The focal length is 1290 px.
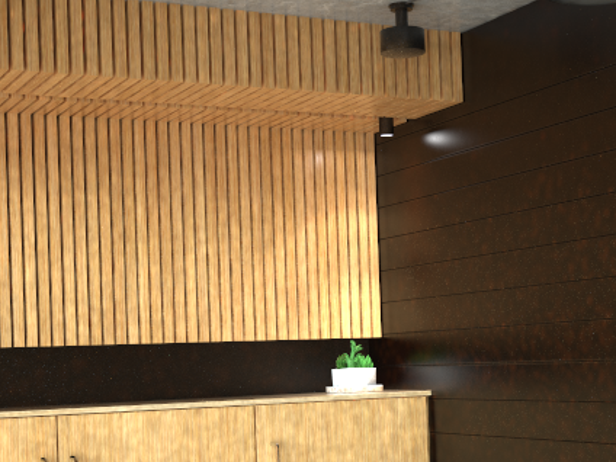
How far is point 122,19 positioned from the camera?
7.12 metres

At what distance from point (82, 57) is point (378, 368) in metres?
3.21

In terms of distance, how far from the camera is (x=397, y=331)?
28.7 ft

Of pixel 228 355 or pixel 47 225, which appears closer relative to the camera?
pixel 47 225

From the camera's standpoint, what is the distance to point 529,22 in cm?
745

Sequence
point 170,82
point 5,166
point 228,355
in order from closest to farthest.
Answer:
point 170,82 → point 5,166 → point 228,355

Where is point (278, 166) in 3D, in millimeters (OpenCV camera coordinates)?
(-198, -429, 8706)

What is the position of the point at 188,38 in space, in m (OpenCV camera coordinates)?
(-0.66, -1.06, 7.28)

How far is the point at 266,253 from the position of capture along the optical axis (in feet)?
28.2

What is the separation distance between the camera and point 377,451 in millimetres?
8126

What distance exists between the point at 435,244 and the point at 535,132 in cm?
124

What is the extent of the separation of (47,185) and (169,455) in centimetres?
186

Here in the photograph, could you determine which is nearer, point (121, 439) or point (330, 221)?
point (121, 439)

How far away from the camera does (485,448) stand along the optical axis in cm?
775

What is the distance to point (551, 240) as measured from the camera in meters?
7.22

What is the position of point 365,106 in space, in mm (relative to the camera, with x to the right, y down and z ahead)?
(359, -769, 8104)

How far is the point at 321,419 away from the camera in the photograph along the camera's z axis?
798 cm

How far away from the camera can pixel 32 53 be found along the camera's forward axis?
22.6 feet

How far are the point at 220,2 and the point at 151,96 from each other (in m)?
0.72

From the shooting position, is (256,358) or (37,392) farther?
(256,358)

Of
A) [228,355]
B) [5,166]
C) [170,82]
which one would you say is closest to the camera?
[170,82]

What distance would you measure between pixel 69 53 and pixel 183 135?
5.00 ft

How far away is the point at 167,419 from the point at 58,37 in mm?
2260
